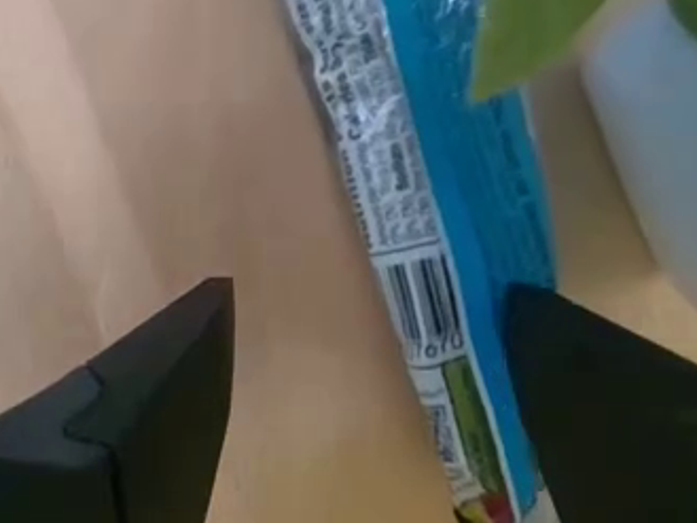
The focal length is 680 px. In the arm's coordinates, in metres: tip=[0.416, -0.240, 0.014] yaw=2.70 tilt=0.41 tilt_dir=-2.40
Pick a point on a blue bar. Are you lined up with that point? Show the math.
Blue bar: pixel (418, 168)
Spot straight below the gripper: (343, 309)
Error right in the image ≈ 0.005 m
Error up in the image ≈ 0.024 m
Image right, in the arm's axes = (cos(yaw), sin(yaw)) = (cos(2.70), sin(2.70)) = (-0.904, 0.427)
Image up, in the arm's axes = (-sin(yaw), cos(yaw)) = (-0.427, -0.904)
Move = error right × image right + error up × image up = 0.005 × (-0.904, 0.427) + 0.024 × (-0.427, -0.904) = (-0.015, -0.020) m
Target = tip + move = (0.416, -0.240) + (-0.015, -0.020) = (0.401, -0.260) m
Distance to move = √((-0.015)² + (-0.020)²) = 0.025 m
Lined up (within 0.02 m)? 0.025 ≥ 0.02, so no
